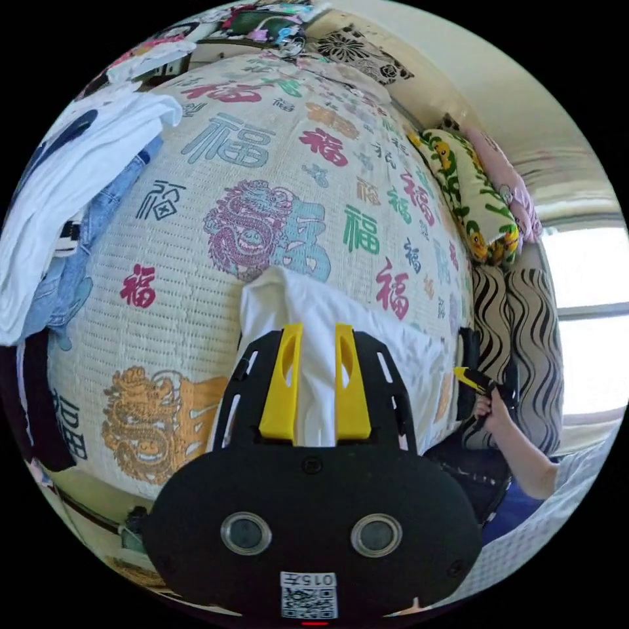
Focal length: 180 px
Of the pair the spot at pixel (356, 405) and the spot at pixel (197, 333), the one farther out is the spot at pixel (197, 333).
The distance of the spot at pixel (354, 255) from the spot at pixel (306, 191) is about 5.0 inches.
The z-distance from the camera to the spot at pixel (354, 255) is 11.1 inches.
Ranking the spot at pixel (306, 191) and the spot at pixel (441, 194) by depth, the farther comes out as the spot at pixel (441, 194).
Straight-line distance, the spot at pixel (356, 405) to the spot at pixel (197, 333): 6.9 inches.
